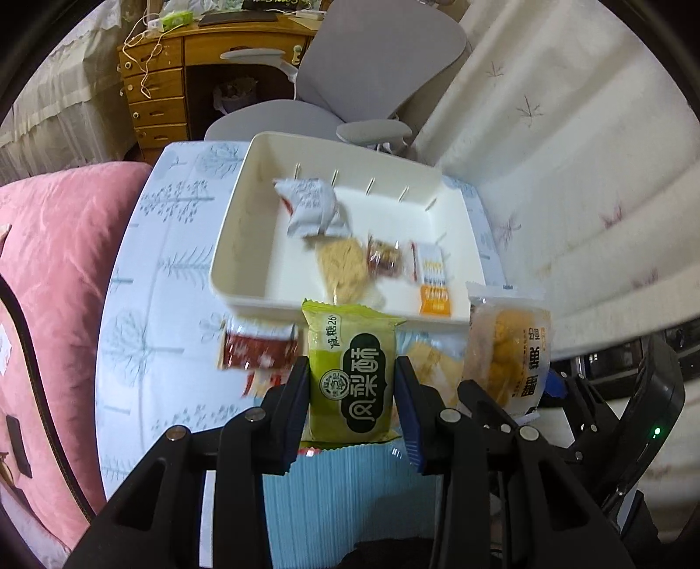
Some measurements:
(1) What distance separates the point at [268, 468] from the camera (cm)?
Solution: 6.6
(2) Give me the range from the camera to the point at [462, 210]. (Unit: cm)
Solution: 36.0
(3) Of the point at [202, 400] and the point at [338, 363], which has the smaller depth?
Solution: point at [338, 363]
